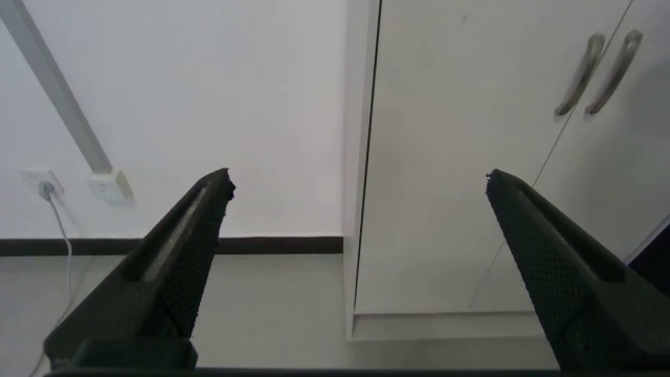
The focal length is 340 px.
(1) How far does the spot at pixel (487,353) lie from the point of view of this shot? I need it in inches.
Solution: Its depth is about 30 inches.
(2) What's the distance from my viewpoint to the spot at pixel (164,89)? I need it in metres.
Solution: The spot at pixel (164,89) sits about 0.62 metres away.
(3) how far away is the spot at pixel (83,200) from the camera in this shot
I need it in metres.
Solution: Depth: 0.79 metres.
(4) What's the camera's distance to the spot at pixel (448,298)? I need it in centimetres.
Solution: It's about 65 centimetres away.
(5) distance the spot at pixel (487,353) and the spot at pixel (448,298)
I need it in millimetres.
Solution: Roughly 235 millimetres in a straight line.
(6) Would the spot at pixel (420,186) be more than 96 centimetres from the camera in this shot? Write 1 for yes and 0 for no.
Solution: 0
